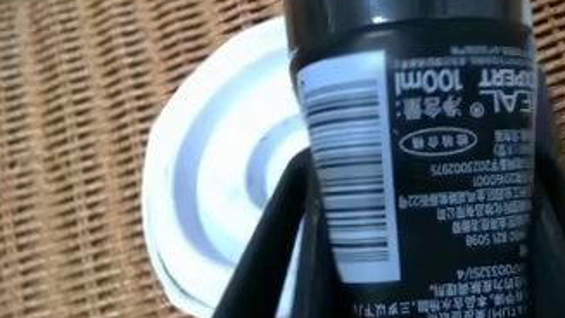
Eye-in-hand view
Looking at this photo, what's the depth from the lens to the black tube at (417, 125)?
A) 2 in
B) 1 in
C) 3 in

C)

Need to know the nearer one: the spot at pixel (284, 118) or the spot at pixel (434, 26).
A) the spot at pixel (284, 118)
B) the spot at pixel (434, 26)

B)

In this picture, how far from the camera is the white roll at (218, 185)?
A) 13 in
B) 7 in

B)

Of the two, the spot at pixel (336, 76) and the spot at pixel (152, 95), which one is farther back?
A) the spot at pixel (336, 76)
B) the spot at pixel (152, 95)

B)

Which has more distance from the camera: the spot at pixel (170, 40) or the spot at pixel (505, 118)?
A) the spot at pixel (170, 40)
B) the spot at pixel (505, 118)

A)

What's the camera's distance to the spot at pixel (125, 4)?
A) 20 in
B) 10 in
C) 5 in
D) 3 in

B)

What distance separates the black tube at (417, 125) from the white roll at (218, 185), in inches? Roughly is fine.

4 in.

